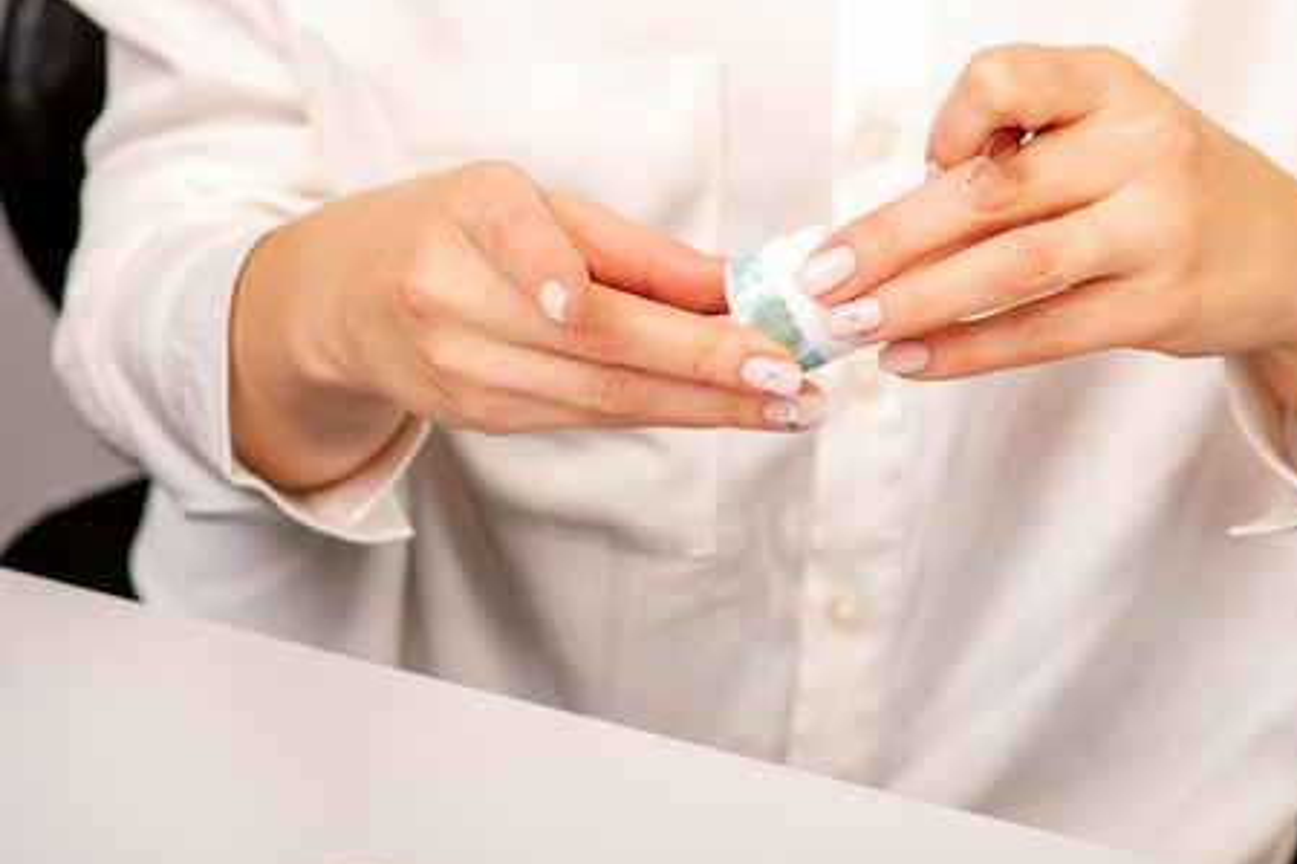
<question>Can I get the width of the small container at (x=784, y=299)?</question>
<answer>3.6cm wide.</answer>
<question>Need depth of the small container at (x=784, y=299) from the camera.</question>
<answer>Close to 86.7cm.</answer>
